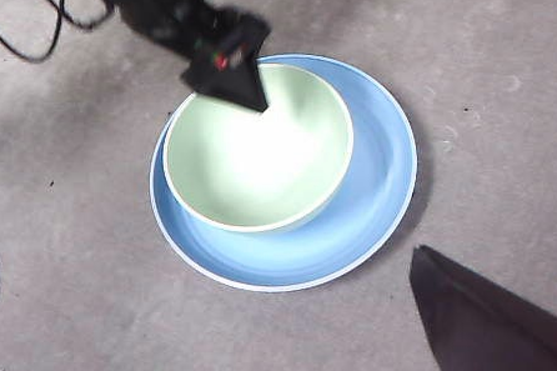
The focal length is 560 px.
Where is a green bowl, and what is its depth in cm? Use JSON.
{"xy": [247, 170], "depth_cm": 44.2}
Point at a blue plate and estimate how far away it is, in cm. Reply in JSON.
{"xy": [306, 256], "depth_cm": 39.3}
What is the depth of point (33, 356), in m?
0.42
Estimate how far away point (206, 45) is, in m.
0.34
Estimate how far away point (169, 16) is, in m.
0.32
